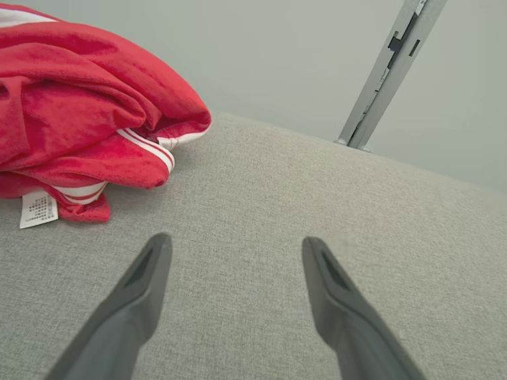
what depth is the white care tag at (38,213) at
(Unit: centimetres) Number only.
22.3

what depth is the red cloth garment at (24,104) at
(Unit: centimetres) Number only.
19.0

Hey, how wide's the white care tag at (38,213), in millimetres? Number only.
26

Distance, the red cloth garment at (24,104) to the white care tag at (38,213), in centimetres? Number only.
7.3

